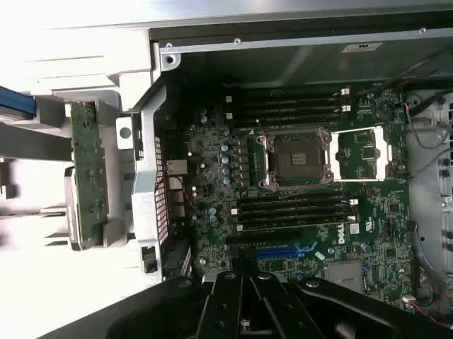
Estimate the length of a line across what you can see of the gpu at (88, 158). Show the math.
Real span: about 16.2 cm
Edges: (85, 102), (95, 245)
Span in the image = sqrt((95 - 85)^2 + (245 - 102)^2) = 143 px
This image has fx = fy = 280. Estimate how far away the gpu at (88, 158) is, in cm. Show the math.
Depth = focal length * real span / span in the image = 280 * 16.2 / 143 = 31.7 cm
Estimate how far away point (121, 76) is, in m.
0.20
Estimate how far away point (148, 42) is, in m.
0.20
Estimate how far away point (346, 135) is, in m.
0.36
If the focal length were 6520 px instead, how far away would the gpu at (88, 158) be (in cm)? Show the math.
Depth = focal length * real span / span in the image = 6520 * 16.2 / 143 = 738.6 cm
